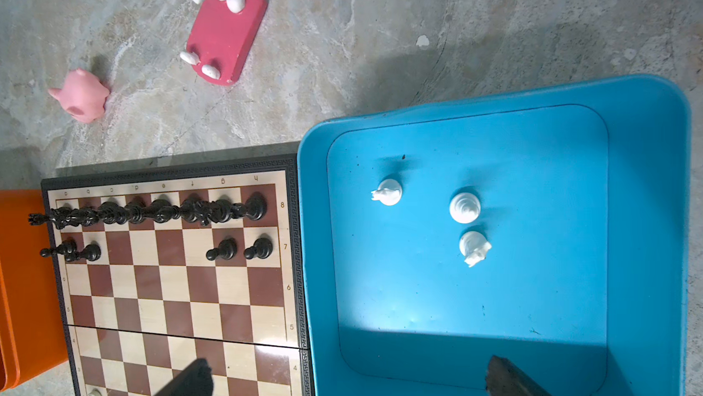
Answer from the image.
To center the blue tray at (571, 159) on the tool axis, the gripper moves 0.143 m right and 0.036 m up.
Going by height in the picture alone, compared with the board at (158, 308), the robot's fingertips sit lower.
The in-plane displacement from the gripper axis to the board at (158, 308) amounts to 0.175 m left and 0.104 m down.
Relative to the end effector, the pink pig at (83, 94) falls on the left.
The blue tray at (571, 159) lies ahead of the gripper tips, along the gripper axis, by 0.110 m.
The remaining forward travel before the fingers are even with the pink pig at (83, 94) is 0.211 m.
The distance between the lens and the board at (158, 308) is 0.262 m.
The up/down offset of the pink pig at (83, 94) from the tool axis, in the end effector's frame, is 0.063 m up.
